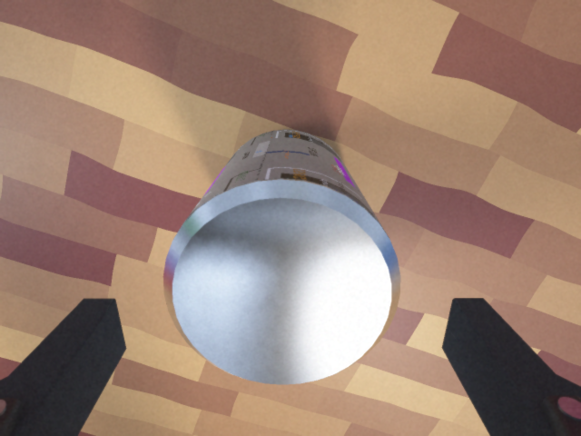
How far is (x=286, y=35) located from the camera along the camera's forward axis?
0.18 meters

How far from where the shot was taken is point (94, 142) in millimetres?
202

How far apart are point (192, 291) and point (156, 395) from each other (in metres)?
0.21

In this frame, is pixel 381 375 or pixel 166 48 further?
pixel 381 375

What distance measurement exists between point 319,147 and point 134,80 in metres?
0.11

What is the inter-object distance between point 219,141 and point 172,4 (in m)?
0.07

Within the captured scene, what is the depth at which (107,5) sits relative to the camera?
17.8 cm

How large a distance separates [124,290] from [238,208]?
0.570ft

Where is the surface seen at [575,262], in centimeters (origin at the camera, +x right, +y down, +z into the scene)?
(17.9, 2.8, 22.9)

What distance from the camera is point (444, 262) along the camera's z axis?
229 mm

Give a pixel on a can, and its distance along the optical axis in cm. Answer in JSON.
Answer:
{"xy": [282, 265], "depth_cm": 10.6}

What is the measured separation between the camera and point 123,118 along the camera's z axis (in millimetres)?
197

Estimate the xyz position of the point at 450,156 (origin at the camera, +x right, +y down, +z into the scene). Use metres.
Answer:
(0.090, -0.035, 0.205)

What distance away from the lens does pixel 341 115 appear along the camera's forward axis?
197 millimetres

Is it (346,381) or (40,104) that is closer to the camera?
(40,104)

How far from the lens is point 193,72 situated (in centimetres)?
18.9

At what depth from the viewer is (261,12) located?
0.587 feet

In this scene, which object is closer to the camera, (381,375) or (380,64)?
(380,64)
